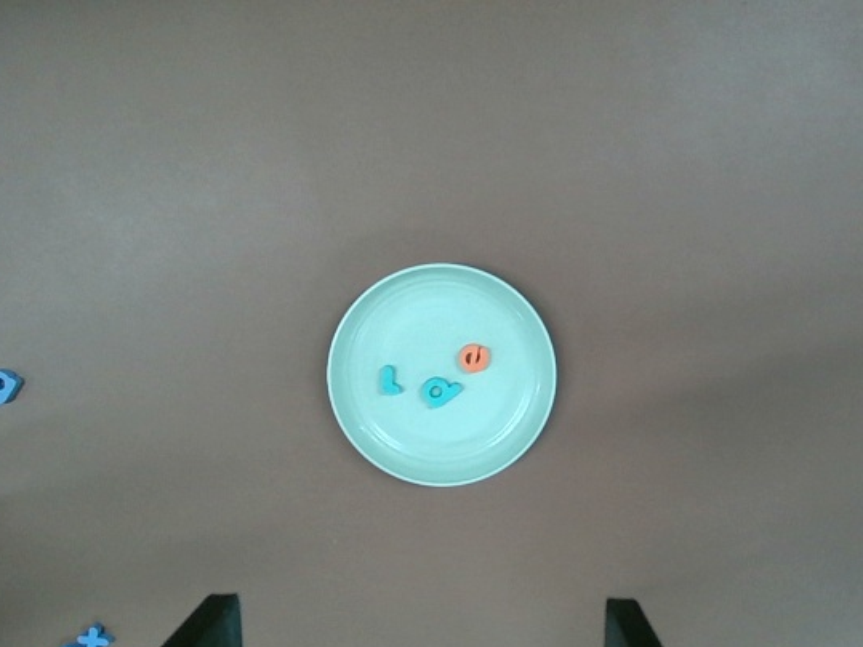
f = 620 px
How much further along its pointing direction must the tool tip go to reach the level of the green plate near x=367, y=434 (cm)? I'd say 40cm.
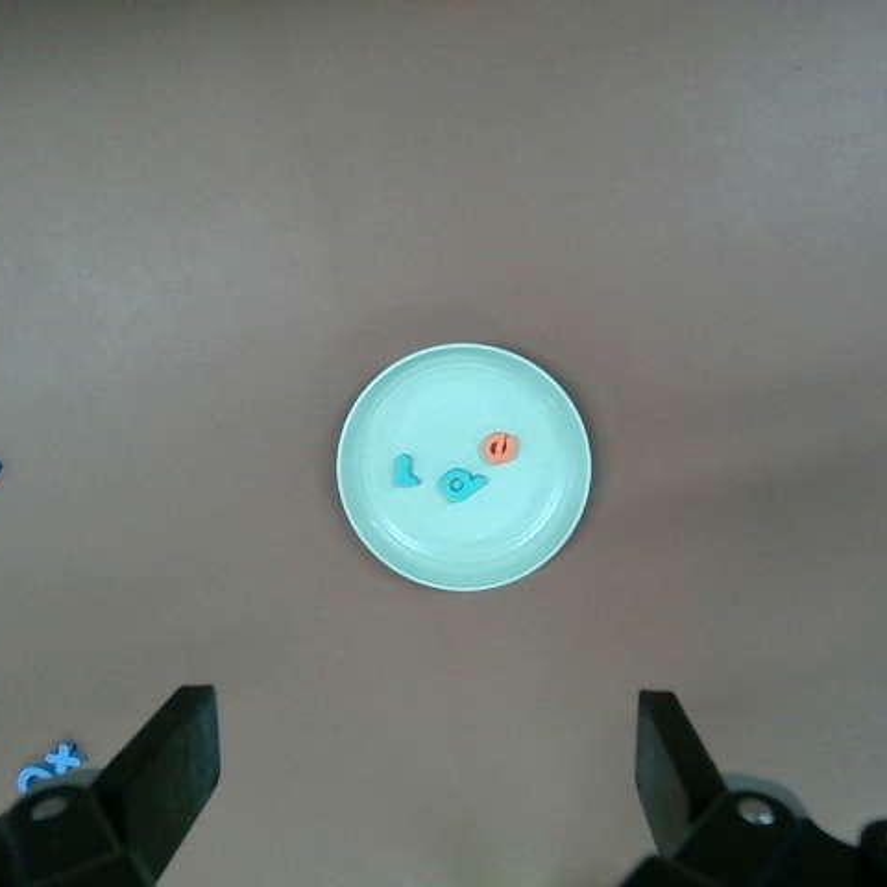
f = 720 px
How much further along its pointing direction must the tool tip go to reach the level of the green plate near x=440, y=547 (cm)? I'd say 42cm.
